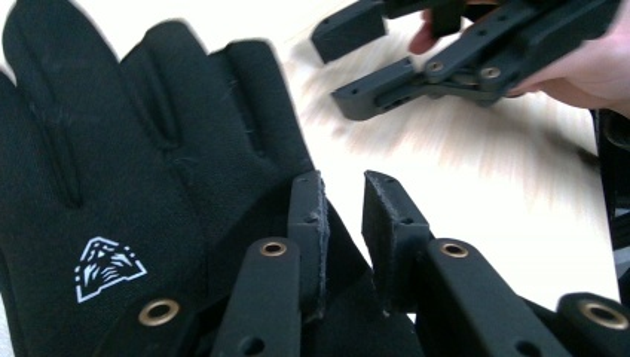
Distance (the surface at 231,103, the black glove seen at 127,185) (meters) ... 0.055
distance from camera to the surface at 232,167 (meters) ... 0.121
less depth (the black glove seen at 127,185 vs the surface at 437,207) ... black glove seen at 127,185
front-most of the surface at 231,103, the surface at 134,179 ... surface at 134,179
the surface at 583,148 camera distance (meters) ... 0.270
